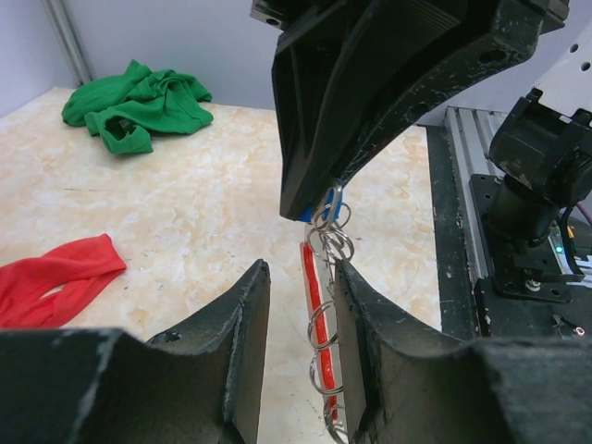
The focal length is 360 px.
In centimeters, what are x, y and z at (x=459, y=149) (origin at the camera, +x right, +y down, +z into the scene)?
(24.2, -11.2, 55.0)

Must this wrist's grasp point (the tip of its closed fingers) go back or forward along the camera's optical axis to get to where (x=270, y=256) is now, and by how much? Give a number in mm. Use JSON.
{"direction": "forward", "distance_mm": 239}

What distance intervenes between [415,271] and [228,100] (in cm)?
52.2

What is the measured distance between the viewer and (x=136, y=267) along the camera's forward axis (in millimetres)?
375

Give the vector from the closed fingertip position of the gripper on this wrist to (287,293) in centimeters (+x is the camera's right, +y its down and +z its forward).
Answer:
(-1.4, 5.0, 20.4)

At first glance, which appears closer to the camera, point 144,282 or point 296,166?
point 296,166

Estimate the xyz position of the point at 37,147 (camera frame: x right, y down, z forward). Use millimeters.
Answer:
(-396, -113, 538)

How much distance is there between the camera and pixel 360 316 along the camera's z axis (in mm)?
88

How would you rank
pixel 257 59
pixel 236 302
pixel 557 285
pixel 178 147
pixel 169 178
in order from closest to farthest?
1. pixel 236 302
2. pixel 557 285
3. pixel 169 178
4. pixel 178 147
5. pixel 257 59

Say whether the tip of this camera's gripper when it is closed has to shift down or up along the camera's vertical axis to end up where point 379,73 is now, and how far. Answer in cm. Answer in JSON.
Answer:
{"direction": "up", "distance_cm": 6.9}

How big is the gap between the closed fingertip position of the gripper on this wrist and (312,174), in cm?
4.1

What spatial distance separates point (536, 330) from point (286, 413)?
23.5 cm

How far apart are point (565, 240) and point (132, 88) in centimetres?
64.2

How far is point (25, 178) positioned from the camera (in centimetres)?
48.3

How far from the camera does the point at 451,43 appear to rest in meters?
0.11

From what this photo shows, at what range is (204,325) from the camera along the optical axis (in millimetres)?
83

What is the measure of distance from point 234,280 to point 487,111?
54.4cm

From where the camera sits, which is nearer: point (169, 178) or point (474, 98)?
point (169, 178)

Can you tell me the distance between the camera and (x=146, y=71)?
59.0 cm

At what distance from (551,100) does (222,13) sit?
53.0 cm

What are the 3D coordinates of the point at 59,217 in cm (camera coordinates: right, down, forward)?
(-28.8, -0.6, 42.8)

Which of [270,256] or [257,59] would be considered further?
[257,59]

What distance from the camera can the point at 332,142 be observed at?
145mm

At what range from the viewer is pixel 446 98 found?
0.430 feet

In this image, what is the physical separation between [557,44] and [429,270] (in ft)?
1.48

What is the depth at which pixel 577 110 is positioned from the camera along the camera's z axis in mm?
291

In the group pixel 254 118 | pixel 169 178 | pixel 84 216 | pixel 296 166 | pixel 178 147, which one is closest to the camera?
pixel 296 166
